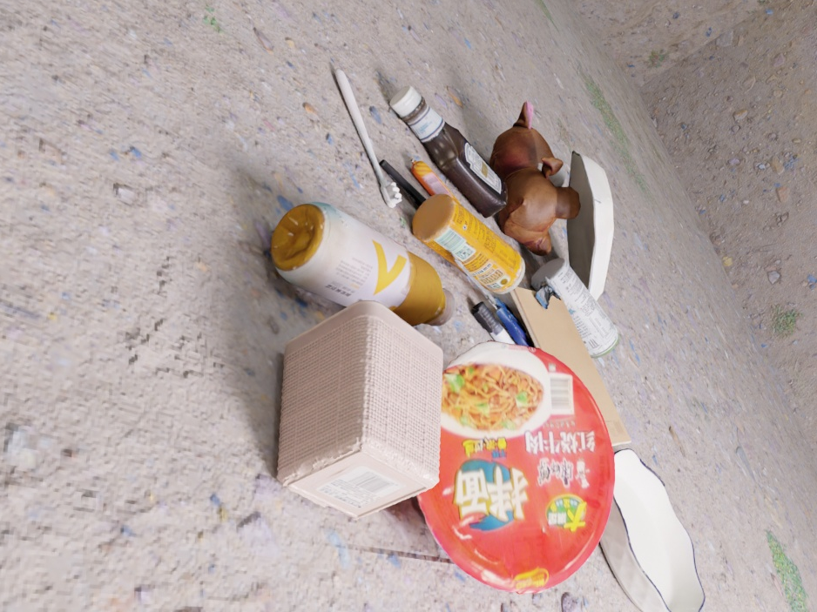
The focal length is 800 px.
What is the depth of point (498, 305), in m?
0.903
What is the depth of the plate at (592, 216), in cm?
114.4
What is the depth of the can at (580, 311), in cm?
111.4
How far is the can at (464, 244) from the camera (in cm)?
89.9
